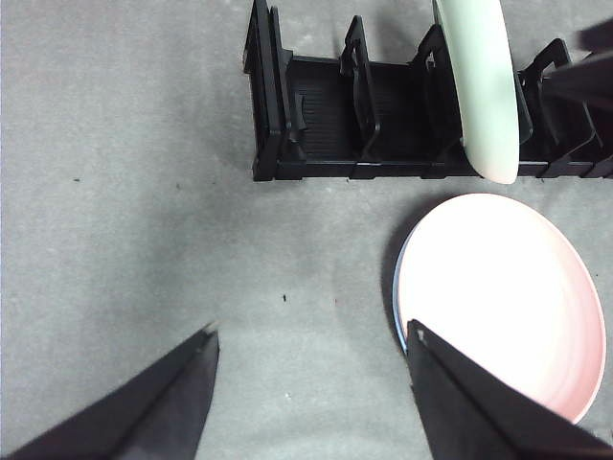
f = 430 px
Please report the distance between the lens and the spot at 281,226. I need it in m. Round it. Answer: It's about 0.36 m away.
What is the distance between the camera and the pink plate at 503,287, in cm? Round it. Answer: Maybe 40 cm.
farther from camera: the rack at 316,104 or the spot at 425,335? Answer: The rack at 316,104 is more distant.
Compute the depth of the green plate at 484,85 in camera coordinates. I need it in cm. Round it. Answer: Somewhere near 28 cm.
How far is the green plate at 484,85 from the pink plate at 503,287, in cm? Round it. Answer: I get 20 cm.
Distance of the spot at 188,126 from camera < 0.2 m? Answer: No.
